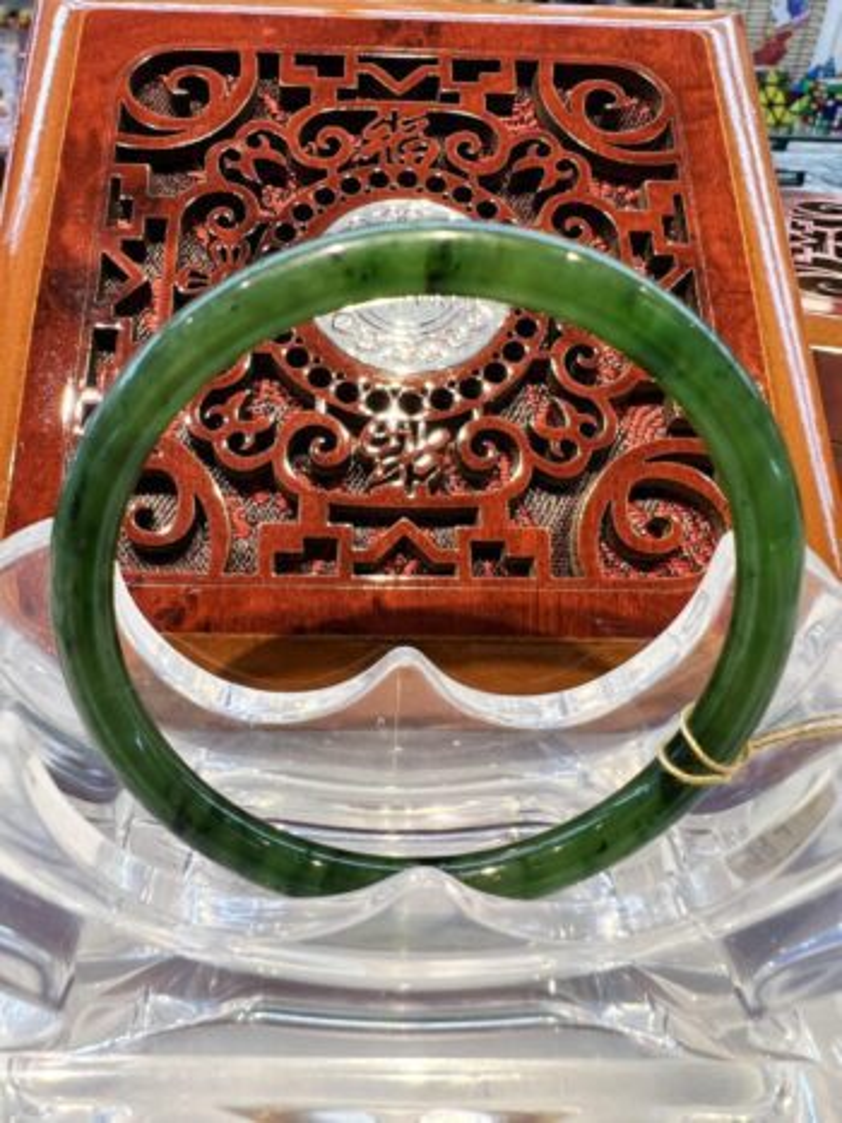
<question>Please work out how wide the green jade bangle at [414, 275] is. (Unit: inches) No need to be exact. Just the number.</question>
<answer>3</answer>
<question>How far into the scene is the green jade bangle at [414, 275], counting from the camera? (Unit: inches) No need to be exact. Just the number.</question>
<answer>7</answer>
